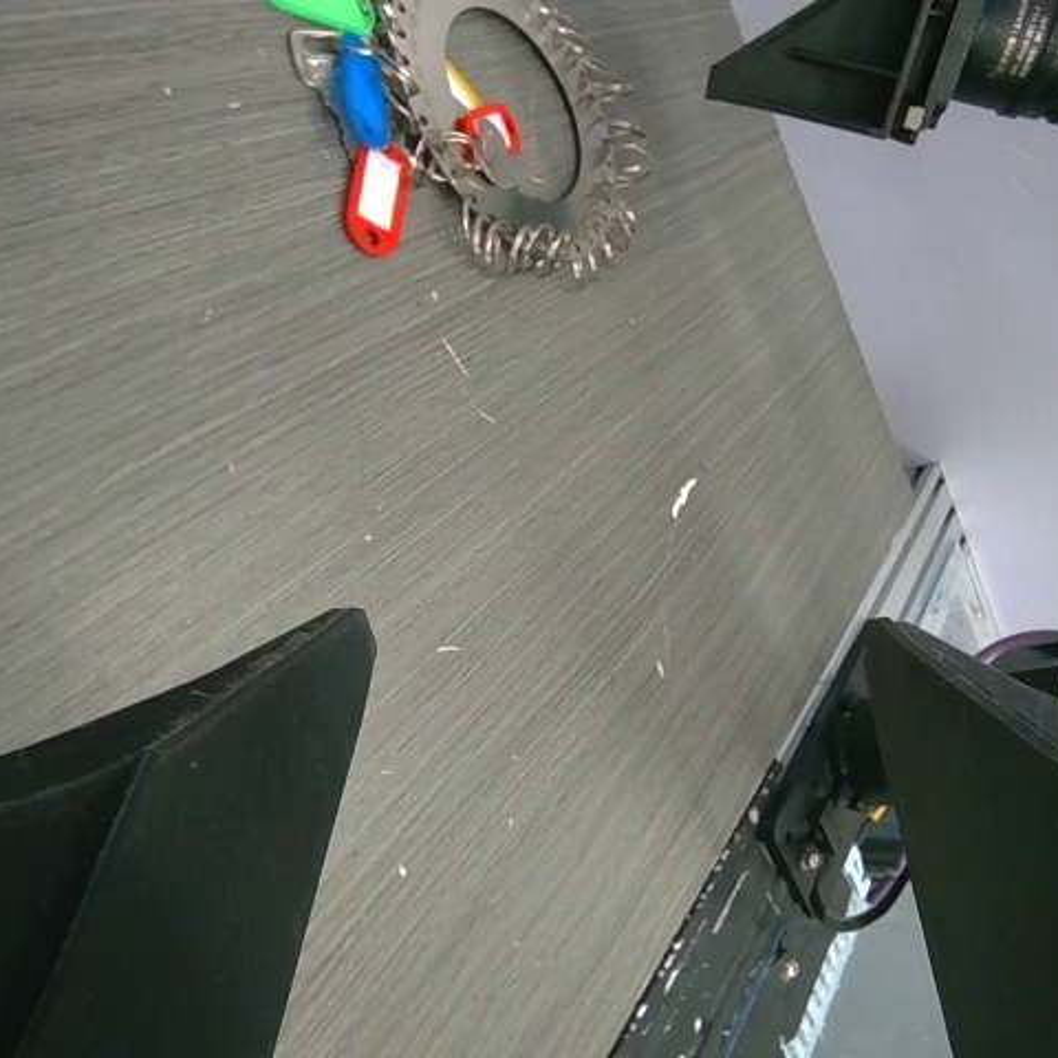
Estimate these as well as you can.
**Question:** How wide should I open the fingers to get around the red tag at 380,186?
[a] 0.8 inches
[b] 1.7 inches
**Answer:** a

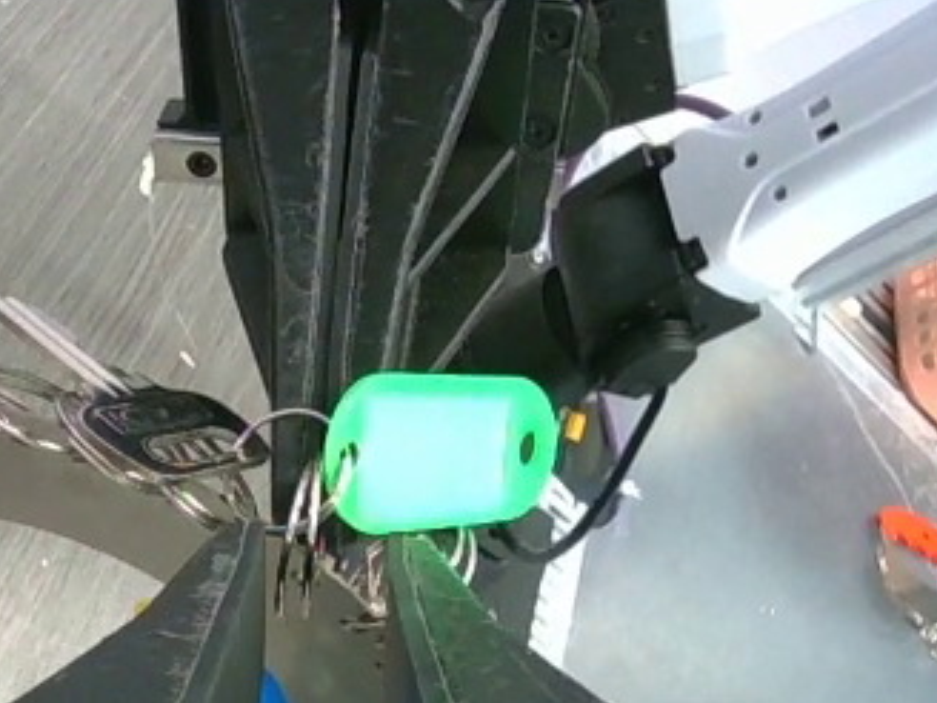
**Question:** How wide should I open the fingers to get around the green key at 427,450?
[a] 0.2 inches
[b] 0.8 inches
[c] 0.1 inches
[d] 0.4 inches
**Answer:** b

